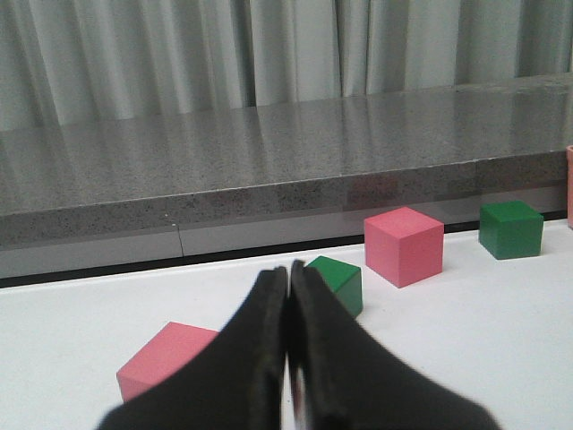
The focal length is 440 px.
### Depth to the point at (464, 227), please. Give it in mm. A rough figure will do. Say it as you would aloud.
five hundred sixty-nine millimetres

### How much more distant from the viewpoint is the point at (551, 52) than the point at (326, 230) in mm? A rough figure will do. Say it as you would aloud.
five hundred seventy millimetres

### I'd like the distance from the camera to the point at (387, 180). Give it in mm. A rough figure will do. Say it as you would aloud.
five hundred thirty-three millimetres

### Report the depth value at the point at (358, 202). Give it in mm. A rough figure will do. Say it as you would aloud.
five hundred forty-three millimetres

### How far does the point at (183, 114) lie from the point of view of this shot in mm? A rough figure will do. Say it as you would aloud.
one thousand one hundred twenty-three millimetres

### How far is the point at (270, 270) from me, looking through this camera in mm? A rough figure will do. Say it as you would aloud.
one hundred eighteen millimetres

### Can you measure the point at (270, 270) to the point at (551, 52) in mm? A rough figure will do. Say it as you would aloud.
one thousand two hundred eighty-six millimetres

